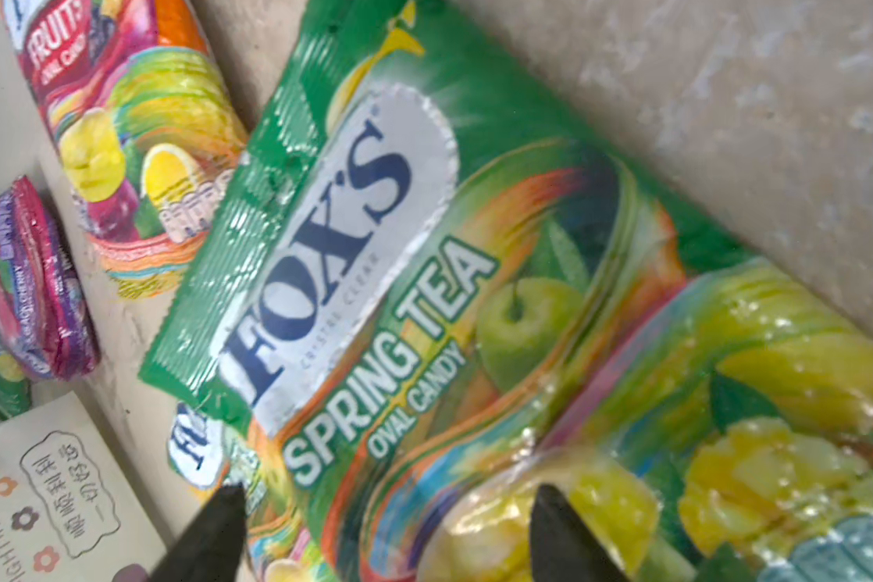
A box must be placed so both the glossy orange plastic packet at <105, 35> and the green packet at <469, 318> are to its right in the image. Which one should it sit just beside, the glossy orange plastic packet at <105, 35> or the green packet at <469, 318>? The glossy orange plastic packet.
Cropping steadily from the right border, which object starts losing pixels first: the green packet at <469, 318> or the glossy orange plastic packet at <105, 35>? The green packet.
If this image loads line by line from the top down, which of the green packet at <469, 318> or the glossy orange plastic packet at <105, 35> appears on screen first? The glossy orange plastic packet.
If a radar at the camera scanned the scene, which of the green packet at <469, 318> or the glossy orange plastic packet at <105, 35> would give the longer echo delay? The glossy orange plastic packet.
